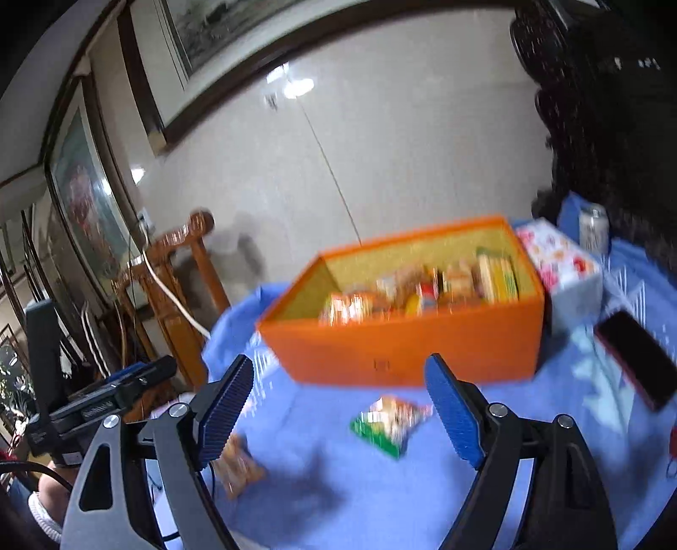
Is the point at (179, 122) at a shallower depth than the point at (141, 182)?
yes
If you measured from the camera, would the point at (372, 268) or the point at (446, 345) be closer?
point at (446, 345)
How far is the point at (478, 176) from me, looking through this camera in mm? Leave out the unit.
439
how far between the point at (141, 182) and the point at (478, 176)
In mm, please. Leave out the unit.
964
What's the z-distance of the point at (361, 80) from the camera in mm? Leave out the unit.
391
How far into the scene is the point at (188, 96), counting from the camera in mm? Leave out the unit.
443
